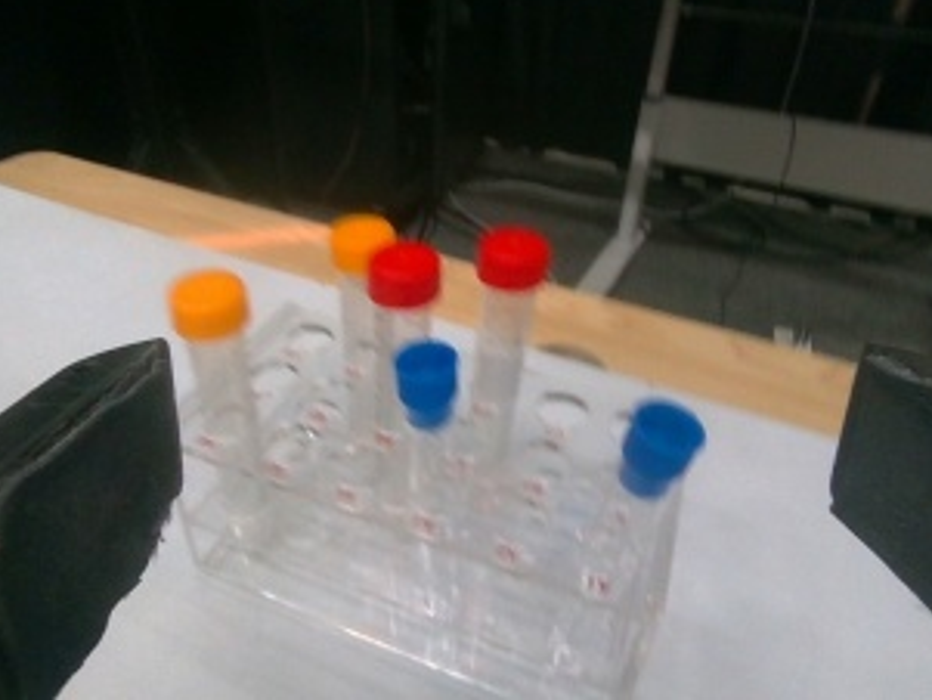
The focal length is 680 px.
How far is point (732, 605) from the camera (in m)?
0.242
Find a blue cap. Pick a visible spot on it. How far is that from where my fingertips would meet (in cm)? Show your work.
Where the fingertips would meet: pixel (488, 366), depth ≈ 11.2 cm
Blue cap: pixel (667, 432), depth ≈ 14.9 cm
Ahead = object depth - fingertip depth = 14.9 - 11.2 = 3.7 cm
Right of the fingertips ≈ 4.2 cm
Down from the fingertips ≈ 1.7 cm
Straight-line distance = sqrt(ahead^2 + right^2 + down^2) = sqrt(3.7^2 + 4.2^2 + 1.7^2) = 5.8 cm
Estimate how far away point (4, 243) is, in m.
0.449
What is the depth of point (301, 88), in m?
1.511
